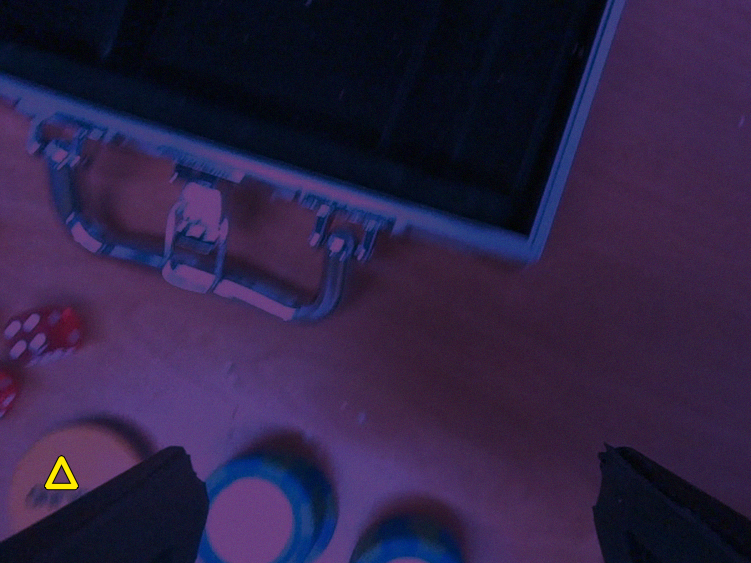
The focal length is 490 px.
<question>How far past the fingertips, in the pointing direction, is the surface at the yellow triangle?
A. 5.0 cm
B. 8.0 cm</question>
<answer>A.</answer>
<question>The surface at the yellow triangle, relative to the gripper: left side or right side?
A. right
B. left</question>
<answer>B.</answer>
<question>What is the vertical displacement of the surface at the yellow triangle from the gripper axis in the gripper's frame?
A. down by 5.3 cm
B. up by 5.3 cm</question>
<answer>A.</answer>
